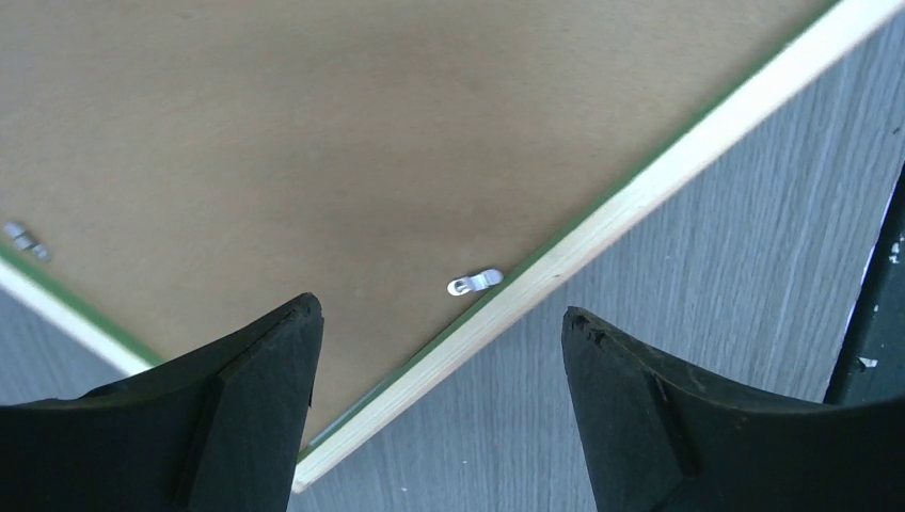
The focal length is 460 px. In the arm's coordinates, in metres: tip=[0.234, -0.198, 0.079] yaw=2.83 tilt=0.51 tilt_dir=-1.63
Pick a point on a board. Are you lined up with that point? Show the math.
Board: pixel (350, 149)
Where the gripper would land: (463, 247)
Offset right in the picture ~ -0.047 m
Offset up in the picture ~ 0.043 m
Picture right, in the arm's axes = (cos(yaw), sin(yaw)) = (cos(2.83), sin(2.83)) = (-0.952, 0.307)
Picture up, in the arm's axes = (-sin(yaw), cos(yaw)) = (-0.307, -0.952)
Move = offset right * picture right + offset up * picture up = -0.047 * (-0.952, 0.307) + 0.043 * (-0.307, -0.952) = (0.032, -0.055) m
Target = tip + move = (0.234, -0.198) + (0.032, -0.055) = (0.266, -0.253) m
Length of the move = sqrt(0.032**2 + (-0.055)**2) = 0.064 m
Lined up (within 0.02 m)? 0.064 >= 0.02, so no
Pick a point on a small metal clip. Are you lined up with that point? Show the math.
Small metal clip: pixel (473, 283)
Where the gripper would land: (463, 247)
Offset right in the picture ~ 0.006 m
Offset up in the picture ~ -0.015 m
Picture right, in the arm's axes = (cos(yaw), sin(yaw)) = (cos(2.83), sin(2.83)) = (-0.952, 0.307)
Picture up, in the arm's axes = (-sin(yaw), cos(yaw)) = (-0.307, -0.952)
Move = offset right * picture right + offset up * picture up = 0.006 * (-0.952, 0.307) + (-0.015) * (-0.307, -0.952) = (-0.001, 0.016) m
Target = tip + move = (0.234, -0.198) + (-0.001, 0.016) = (0.233, -0.182) m
Length of the move = sqrt((-0.001)**2 + 0.016**2) = 0.016 m
Lined up (within 0.02 m)? 0.016 < 0.02, so yes
